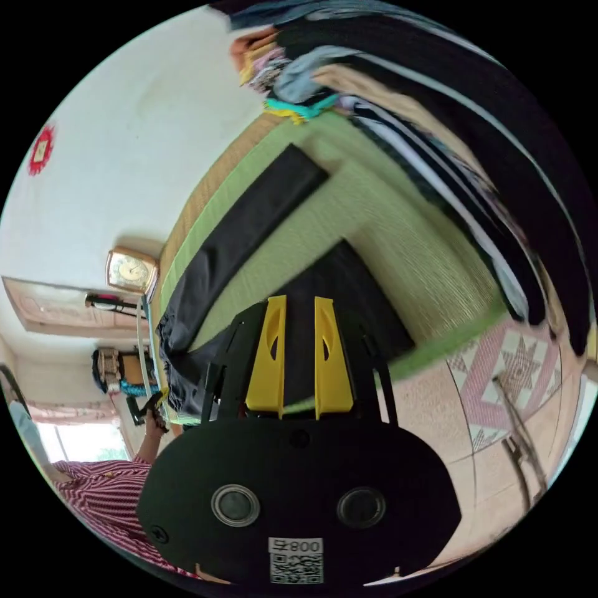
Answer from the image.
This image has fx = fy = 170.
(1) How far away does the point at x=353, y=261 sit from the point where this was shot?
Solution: 25.4 centimeters
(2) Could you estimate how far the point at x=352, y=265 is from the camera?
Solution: 25.4 centimeters
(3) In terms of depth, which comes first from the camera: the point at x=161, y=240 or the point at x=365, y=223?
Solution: the point at x=365, y=223
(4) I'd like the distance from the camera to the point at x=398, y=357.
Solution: 21.2 centimeters
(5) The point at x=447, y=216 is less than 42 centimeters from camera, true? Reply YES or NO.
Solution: YES
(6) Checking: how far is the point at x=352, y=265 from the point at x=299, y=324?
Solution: 12.9 centimeters
